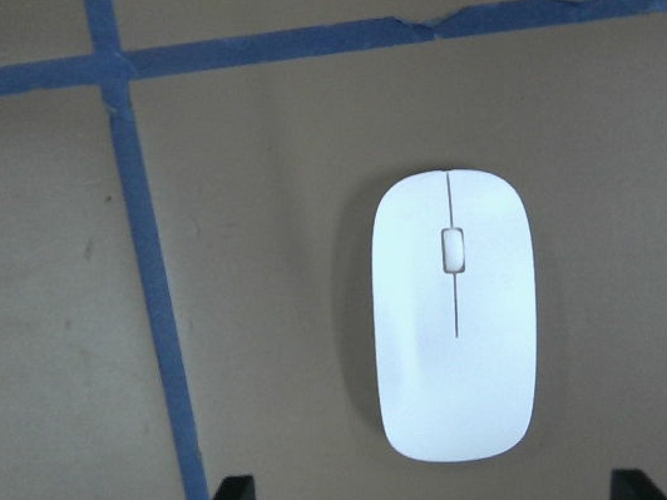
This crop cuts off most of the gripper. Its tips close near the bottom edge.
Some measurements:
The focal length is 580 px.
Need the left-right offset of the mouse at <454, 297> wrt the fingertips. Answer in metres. 0.011 m to the right.
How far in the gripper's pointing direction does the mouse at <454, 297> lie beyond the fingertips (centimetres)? 4.6 cm.
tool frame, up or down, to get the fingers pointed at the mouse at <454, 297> Up.
